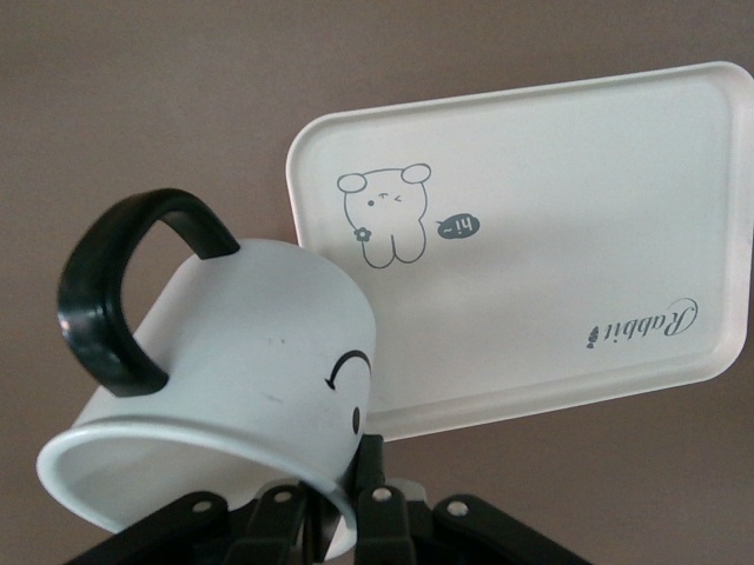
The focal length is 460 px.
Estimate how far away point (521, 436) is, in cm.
34.2
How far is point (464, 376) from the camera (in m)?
0.324
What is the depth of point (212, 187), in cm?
27.9
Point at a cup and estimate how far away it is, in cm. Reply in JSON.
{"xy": [233, 393], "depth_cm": 11.2}
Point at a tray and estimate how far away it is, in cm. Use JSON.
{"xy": [543, 241], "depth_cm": 30.7}
